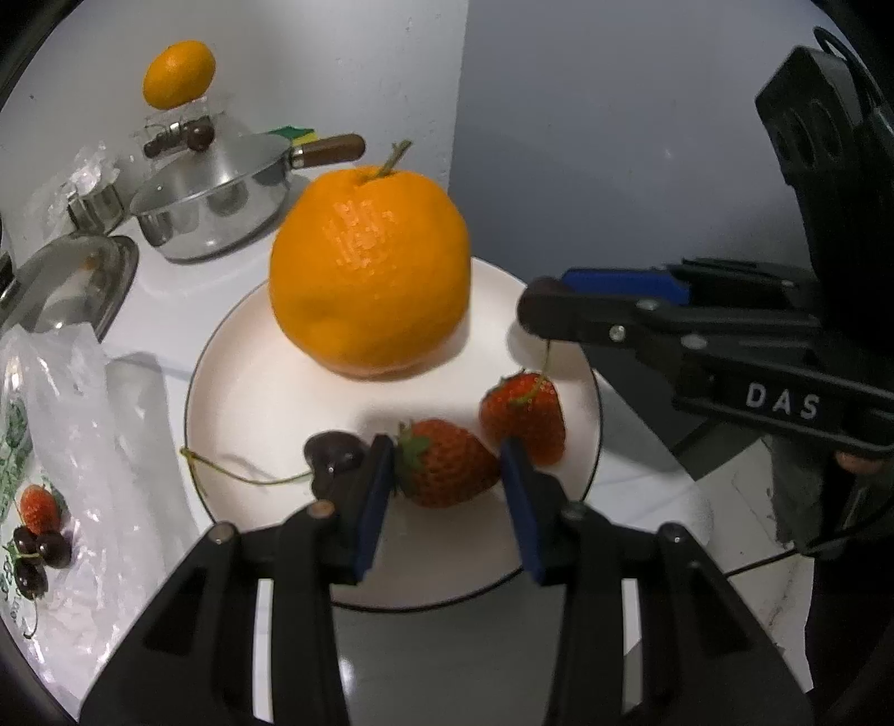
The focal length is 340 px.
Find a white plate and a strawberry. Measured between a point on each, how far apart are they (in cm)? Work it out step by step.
White plate: pixel (258, 396), depth: about 15.0 cm
Strawberry: pixel (442, 467), depth: about 10.4 cm
Gap across the image: about 9.2 cm
Depth gap = 15.0 - 10.4 = 4.6 cm
Total distance = sqrt(gap across the image^2 + depth gap^2) = sqrt(9.2^2 + 4.6^2) = 10.3 cm
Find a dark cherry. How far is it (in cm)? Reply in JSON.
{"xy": [330, 452], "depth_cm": 11.7}
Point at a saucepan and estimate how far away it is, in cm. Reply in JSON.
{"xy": [209, 200], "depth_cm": 18.7}
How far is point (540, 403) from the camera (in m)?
0.13
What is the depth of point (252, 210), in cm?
22.3
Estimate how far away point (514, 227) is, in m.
0.41
